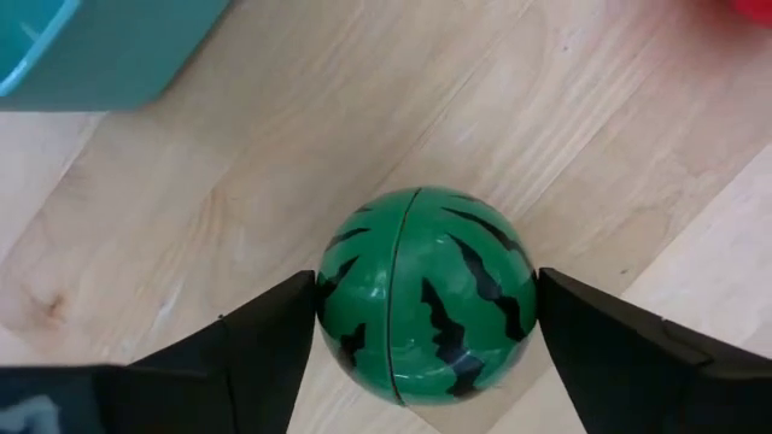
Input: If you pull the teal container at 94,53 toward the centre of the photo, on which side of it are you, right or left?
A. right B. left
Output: A.
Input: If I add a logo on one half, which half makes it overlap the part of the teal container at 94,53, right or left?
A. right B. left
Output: B.
